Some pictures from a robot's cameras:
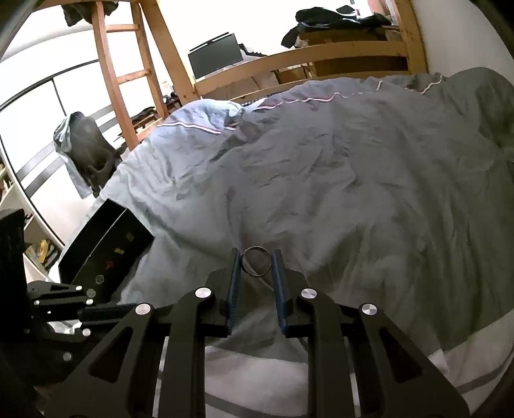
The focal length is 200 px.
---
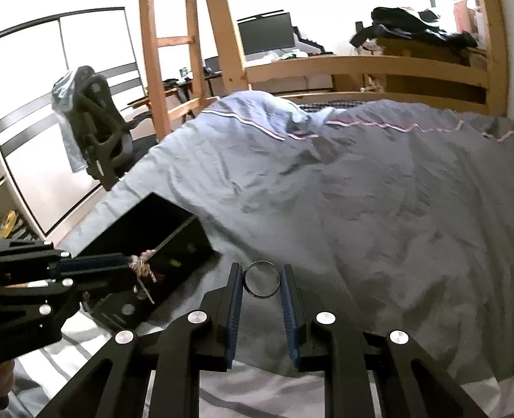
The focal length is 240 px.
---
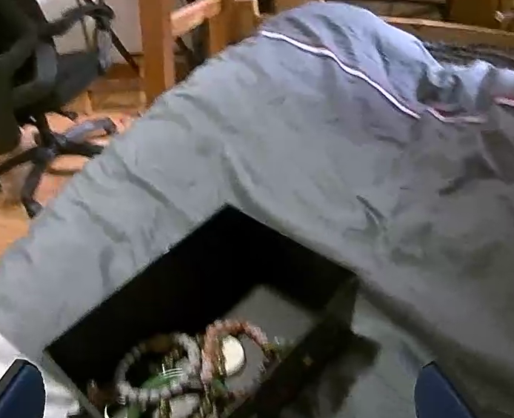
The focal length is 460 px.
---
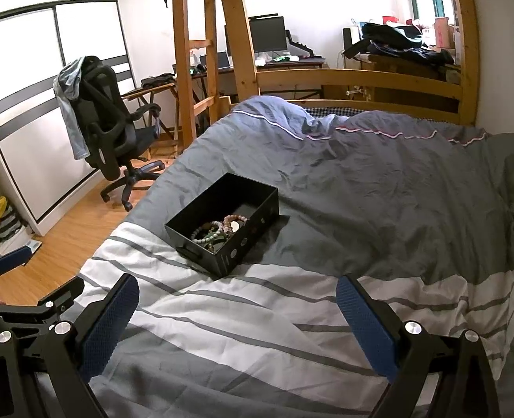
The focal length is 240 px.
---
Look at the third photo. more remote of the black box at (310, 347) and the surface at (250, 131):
The surface at (250, 131).
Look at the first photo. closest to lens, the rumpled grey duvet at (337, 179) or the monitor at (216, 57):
The rumpled grey duvet.
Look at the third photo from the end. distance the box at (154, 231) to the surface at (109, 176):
50.4 inches.
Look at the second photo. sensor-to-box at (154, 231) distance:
14.0 inches.
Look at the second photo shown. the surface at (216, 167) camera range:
17.9 inches.
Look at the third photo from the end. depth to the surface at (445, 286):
6.9 inches.
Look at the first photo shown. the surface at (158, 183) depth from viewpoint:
14.7 inches.
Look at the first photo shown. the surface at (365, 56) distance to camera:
22.5 inches.
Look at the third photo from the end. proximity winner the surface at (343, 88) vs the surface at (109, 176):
The surface at (109, 176).
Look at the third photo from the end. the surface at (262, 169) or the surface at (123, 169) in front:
The surface at (262, 169).
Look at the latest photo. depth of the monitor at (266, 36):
66.6 inches.
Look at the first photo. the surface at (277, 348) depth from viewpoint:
4.8 inches.
